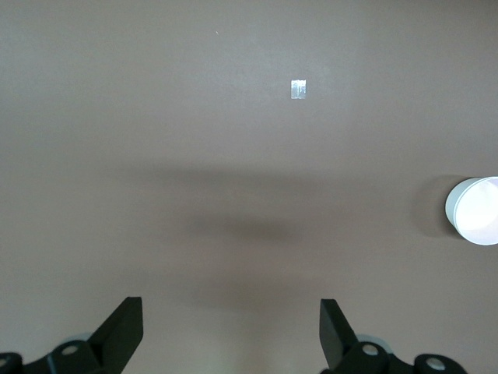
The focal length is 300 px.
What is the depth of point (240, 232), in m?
0.57
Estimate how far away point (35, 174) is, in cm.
55.0
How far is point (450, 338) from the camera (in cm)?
61.5
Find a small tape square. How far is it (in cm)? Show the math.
Position in the image: (298, 89)
Endpoints: (298, 79), (298, 99)
Size in pixels = 99 − 79 = 20 px
Real size ≈ 3.1 cm
Depth = focal length × real size ÷ size in pixels = 300 × 3.1 ÷ 20 = 46.5 cm
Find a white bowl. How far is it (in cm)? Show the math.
Position in the image: (475, 210)
Endpoints: (471, 178), (471, 242)
Size in pixels = 242 − 178 = 64 px
Real size ≈ 11.2 cm
Depth = focal length × real size ÷ size in pixels = 300 × 11.2 ÷ 64 = 52.5 cm
